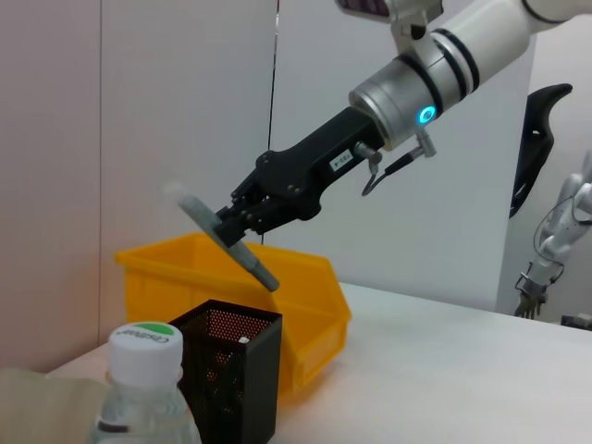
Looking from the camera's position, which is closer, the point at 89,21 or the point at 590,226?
the point at 89,21

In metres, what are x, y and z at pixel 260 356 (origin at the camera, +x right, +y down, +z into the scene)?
(-0.023, 0.102, 0.436)

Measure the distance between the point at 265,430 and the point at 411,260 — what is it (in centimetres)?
52.4

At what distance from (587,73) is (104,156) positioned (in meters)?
2.29

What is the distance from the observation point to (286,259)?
0.64 meters

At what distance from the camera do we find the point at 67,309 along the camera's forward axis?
59.2 centimetres

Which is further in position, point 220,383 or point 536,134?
point 536,134

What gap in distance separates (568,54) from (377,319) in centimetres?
203.0

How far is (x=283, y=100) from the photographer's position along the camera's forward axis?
0.96 meters

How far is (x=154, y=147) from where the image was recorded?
686mm

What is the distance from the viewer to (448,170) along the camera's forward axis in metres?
0.89

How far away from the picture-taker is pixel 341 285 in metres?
0.94

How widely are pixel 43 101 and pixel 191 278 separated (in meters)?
0.21

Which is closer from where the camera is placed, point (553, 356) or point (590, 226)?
point (553, 356)

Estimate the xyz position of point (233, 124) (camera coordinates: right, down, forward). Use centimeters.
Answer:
(-8.5, -15.3, 85.8)

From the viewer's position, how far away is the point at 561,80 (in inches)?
92.97

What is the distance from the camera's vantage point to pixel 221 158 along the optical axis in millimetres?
840

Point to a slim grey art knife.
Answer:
(246, 258)
